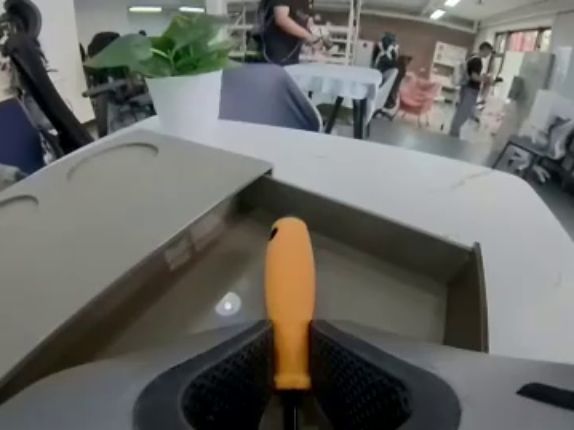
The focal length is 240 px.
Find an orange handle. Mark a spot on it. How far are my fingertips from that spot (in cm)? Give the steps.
Where the fingertips would meet: pixel (302, 314), depth ≈ 11.0 cm
Orange handle: pixel (288, 254), depth ≈ 10.7 cm
Forward = object depth - fingertip depth = 10.7 - 11.0 = -0.3 cm
Right of the fingertips ≈ -0.7 cm
Down from the fingertips ≈ -3.0 cm
Total distance = sqrt(forward^2 + right^2 + down^2) = sqrt((-0.3)^2 + (-0.7)^2 + (-3.0)^2) = 3.1 cm
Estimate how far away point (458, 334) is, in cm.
10.0
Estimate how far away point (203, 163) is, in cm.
18.0
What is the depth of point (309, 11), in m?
1.58
